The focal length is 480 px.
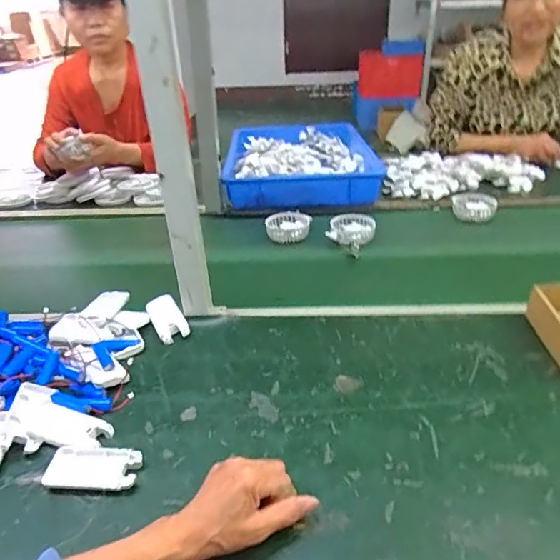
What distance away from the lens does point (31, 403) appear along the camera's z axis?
57.7cm

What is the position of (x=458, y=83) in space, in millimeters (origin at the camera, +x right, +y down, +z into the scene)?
(470, -517, 1262)

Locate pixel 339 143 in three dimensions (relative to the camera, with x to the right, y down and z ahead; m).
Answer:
(0.176, -0.403, 1.415)

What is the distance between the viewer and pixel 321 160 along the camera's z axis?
4.336 feet

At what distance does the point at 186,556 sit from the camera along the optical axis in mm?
405

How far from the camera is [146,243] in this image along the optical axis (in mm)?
947

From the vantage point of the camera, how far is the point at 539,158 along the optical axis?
4.011ft

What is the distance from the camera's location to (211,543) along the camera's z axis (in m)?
0.408

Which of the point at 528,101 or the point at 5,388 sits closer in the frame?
the point at 5,388

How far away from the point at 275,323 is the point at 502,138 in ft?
3.063

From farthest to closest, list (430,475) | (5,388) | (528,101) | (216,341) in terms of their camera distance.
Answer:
(528,101)
(216,341)
(5,388)
(430,475)

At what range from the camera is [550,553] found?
425 millimetres

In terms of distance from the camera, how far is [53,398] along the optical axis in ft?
1.892

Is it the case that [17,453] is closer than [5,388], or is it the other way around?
[17,453]

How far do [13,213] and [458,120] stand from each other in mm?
1175

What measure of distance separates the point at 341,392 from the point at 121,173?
938mm

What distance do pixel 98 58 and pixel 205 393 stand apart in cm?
104.7

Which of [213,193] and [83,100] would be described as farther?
[83,100]

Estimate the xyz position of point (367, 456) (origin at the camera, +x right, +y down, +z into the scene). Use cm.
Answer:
(9.4, 18.9, 51.5)

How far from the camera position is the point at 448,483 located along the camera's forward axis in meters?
0.483

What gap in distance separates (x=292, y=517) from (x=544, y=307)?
45.7cm

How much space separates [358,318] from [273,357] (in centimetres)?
15.0

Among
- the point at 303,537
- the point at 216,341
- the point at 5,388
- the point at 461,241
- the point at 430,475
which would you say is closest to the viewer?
the point at 303,537
